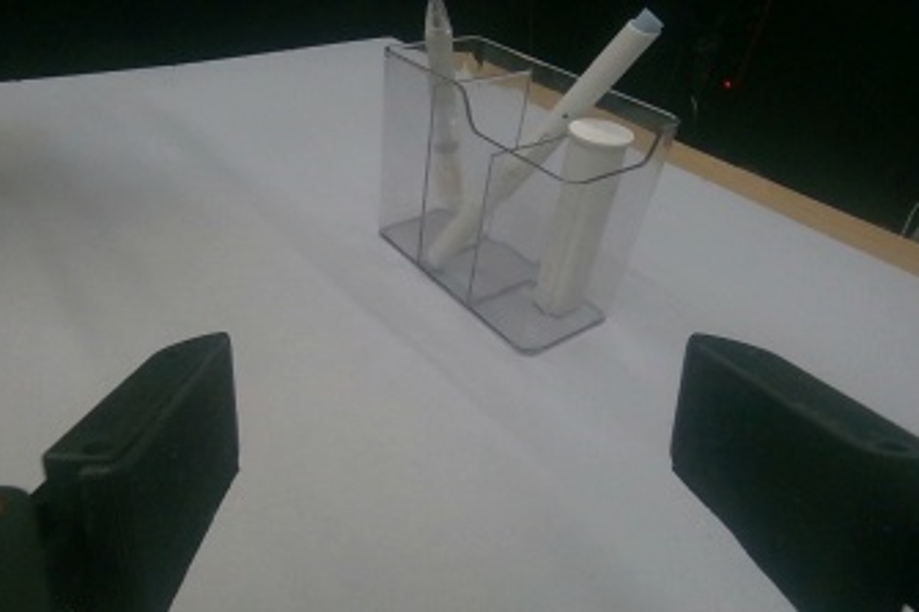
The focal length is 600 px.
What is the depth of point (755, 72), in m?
1.556
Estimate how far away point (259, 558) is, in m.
0.188
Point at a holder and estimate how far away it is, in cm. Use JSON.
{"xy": [459, 119], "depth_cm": 25.1}
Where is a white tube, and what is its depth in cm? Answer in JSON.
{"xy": [596, 138], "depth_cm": 25.3}
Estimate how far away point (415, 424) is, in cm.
23.6
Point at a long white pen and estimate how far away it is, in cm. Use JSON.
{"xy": [637, 34], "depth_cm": 23.5}
